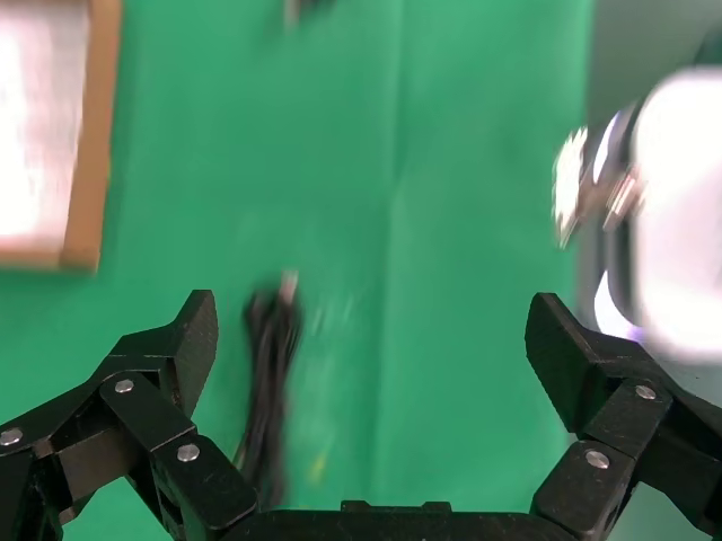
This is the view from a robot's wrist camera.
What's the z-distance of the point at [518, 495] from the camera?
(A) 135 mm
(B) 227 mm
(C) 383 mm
C

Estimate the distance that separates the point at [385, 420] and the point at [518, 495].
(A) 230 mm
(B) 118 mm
B

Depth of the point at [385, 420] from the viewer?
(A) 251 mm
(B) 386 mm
B

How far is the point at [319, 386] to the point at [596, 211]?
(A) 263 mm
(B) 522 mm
A

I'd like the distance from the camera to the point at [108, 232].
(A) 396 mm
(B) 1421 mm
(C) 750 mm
A

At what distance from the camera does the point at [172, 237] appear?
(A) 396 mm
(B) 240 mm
A

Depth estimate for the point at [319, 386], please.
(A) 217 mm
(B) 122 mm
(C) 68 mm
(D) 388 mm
D

